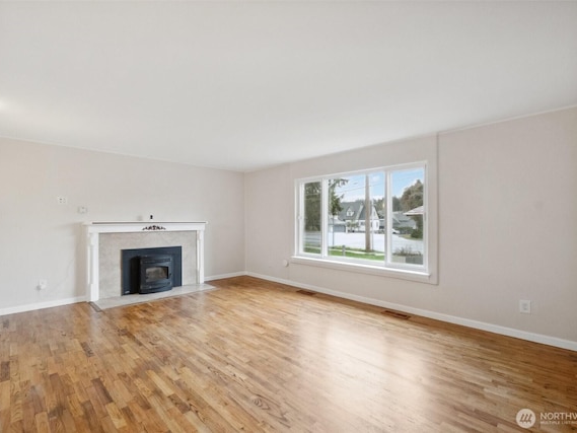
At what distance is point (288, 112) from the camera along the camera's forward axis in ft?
9.61

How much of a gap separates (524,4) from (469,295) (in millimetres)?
2997

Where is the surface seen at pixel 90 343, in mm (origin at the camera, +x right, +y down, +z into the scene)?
(-2063, 1321, 2911)

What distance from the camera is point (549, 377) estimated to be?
2327mm

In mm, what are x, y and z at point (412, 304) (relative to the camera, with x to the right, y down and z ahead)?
(1705, 1216, 3910)

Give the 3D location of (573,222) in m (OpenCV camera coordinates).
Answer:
(2.81, 0.06, 2.81)

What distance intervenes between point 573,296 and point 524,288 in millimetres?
367

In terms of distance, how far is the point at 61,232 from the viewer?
4244mm

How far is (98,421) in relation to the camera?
1785 millimetres

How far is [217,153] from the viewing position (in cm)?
478

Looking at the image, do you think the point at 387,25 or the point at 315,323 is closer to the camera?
the point at 387,25

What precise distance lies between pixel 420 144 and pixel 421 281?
1.85 meters

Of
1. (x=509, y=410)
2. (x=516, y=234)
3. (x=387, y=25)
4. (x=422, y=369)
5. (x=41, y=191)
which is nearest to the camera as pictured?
(x=387, y=25)

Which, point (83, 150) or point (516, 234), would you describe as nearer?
point (516, 234)

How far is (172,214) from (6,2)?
167 inches

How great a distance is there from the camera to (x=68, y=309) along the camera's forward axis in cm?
399

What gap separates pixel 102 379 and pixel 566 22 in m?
3.97

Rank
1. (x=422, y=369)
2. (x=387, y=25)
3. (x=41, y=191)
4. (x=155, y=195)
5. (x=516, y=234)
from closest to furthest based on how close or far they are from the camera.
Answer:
1. (x=387, y=25)
2. (x=422, y=369)
3. (x=516, y=234)
4. (x=41, y=191)
5. (x=155, y=195)

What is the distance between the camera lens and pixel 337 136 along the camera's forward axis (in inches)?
150

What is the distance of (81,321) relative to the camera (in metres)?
3.52

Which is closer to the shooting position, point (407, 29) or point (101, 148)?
point (407, 29)

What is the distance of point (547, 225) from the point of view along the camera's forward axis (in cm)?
295

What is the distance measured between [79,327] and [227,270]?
10.5ft
